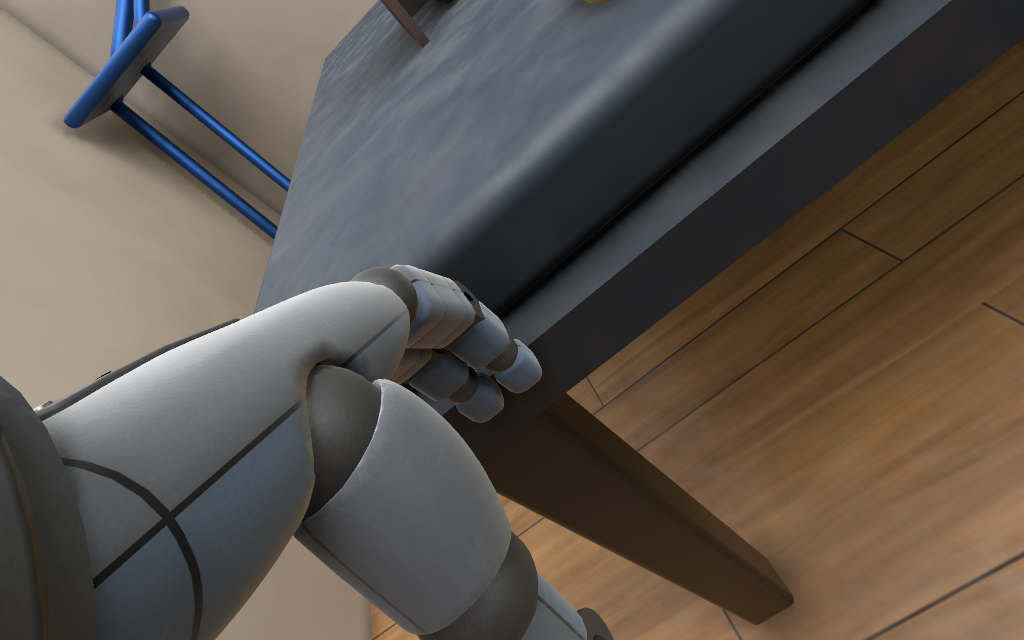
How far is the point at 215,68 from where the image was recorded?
5.702 feet

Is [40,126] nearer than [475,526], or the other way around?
[475,526]

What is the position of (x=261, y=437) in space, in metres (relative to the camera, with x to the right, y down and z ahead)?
(-0.029, 0.014, 0.056)

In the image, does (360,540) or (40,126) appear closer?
(360,540)

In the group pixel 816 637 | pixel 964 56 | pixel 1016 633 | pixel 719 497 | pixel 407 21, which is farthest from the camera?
pixel 719 497

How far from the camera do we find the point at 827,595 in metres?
0.633

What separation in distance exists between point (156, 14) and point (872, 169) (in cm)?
176.2

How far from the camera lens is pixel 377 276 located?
0.114 metres

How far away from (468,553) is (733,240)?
160mm

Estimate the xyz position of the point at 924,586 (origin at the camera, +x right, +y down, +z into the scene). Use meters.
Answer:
(0.502, 0.324, 0.582)

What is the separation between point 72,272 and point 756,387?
1.458 meters

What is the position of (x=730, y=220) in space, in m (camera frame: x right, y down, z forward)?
(0.082, -0.037, 0.180)

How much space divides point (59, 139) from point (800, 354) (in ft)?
6.251

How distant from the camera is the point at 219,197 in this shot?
1.791 m

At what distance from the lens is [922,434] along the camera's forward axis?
663 millimetres

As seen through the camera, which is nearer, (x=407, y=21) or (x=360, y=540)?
(x=360, y=540)

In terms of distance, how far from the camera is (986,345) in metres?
0.673

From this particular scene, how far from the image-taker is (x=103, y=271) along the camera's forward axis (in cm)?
114.8

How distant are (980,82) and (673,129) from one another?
3.771 ft

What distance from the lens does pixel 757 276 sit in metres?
0.961

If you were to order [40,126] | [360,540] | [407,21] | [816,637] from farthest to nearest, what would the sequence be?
1. [40,126]
2. [816,637]
3. [407,21]
4. [360,540]

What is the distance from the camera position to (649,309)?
19.5 cm

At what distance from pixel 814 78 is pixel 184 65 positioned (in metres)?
2.163
